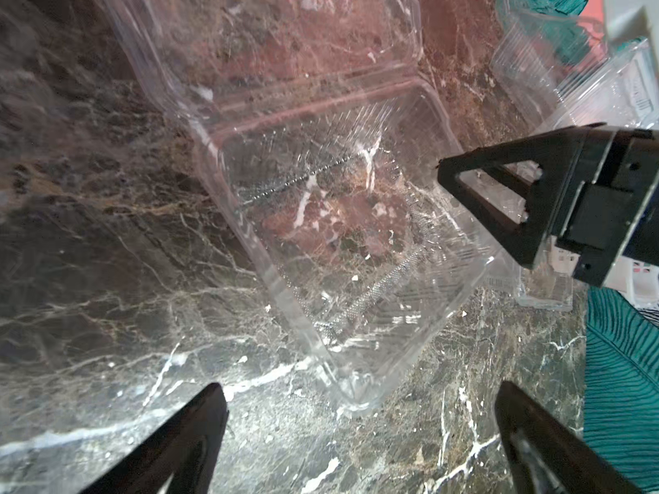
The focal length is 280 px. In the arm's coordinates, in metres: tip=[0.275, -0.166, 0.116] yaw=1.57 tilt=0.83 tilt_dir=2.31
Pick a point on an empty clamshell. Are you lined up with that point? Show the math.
Empty clamshell: at (333, 235)
Spot straight below the gripper: (256, 332)
Offset right in the picture ≈ 0.055 m
Offset up in the picture ≈ 0.059 m
Picture right, in the arm's axes = (cos(yaw), sin(yaw)) = (cos(1.57), sin(1.57)) = (0.001, 1.000)
Picture up, in the arm's axes = (-sin(yaw), cos(yaw)) = (-1.000, 0.001)
Move = offset right × picture right + offset up × picture up = 0.055 × (0.001, 1.000) + 0.059 × (-1.000, 0.001) = (-0.059, 0.055) m
Goal = tip + move = (0.275, -0.166) + (-0.059, 0.055) = (0.216, -0.111) m
Length of the move = √((-0.059)² + 0.055²) = 0.081 m
Lined up (within 0.02 m)? 0.081 ≥ 0.02, so no
